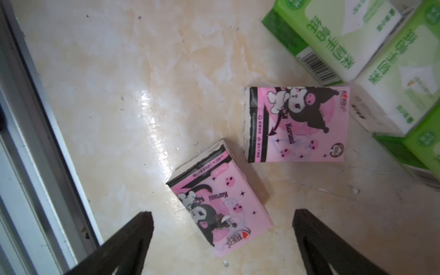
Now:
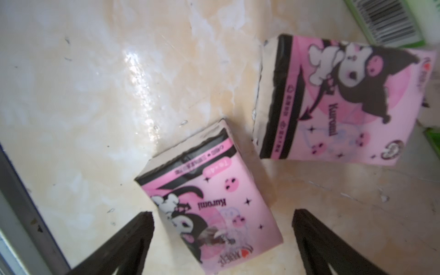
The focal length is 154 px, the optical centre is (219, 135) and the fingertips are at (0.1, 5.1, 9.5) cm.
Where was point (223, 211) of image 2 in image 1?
[226, 201]
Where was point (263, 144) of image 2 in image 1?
[249, 152]
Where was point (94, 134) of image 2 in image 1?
[135, 156]
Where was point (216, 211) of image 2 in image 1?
[221, 201]
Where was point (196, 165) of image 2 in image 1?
[206, 169]
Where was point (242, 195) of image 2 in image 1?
[238, 189]
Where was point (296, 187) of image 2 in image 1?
[282, 186]
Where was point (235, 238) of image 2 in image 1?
[236, 222]
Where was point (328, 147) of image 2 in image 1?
[291, 151]
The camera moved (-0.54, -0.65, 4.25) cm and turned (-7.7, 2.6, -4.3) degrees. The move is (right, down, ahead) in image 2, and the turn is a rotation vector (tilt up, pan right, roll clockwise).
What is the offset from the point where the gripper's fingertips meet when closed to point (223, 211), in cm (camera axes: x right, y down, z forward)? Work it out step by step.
In image 1: (226, 201)
Lens distortion: small
With the camera's turn undone = (226, 201) rotated by (7.7, -2.6, 4.3) degrees = (215, 178)
Disparity in y = 178 - 211 = -33 px
Pixels from centre = 178 - 135 = 43 px
Depth = (focal length * move down - pixels from centre * move ahead) / disparity = (154 * (-0.65) - 43 * 4.25) / (-33) = (-100.1 - 182.75) / (-33) = -282.85 / (-33) = 8.6 cm
Right of the camera ≈ 0.2 cm
Down from the camera ≈ 3.9 cm
Offset = (right, down, depth) - fingertips = (0.2, 3.9, 8.6) - (0.1, 5.1, 9.5) = (0.1, -1.2, -0.9) cm
Would closing now pinch that exact spot? maybe
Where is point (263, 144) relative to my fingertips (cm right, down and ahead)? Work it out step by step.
In image 1: (249, 152)
Lens distortion: small
With the camera's turn undone = (249, 152) rotated by (7.7, -2.6, 4.3) degrees = (241, 133)
Disparity in x = 241 - 263 = -22 px
Pixels from centre = 241 - 219 = 22 px
Depth = (focal length * move right - pixels from centre * move ahead) / disparity = (154 * (-0.54) - 22 * 4.25) / (-22) = (-83.16 - 93.5) / (-22) = -176.66 / (-22) = 8.0 cm
Right of the camera = (x - centre x) * depth / focal length = (263 - 219) * 8.0 / 154 = 2.3 cm
Down from the camera = (y - centre y) * depth / focal length = (144 - 135) * 8.0 / 154 = 0.5 cm
Offset = (right, down, depth) - fingertips = (2.3, 0.5, 8.0) - (0.1, 5.1, 9.5) = (2.2, -4.6, -1.5) cm
Would closing now pinch that exact spot? no
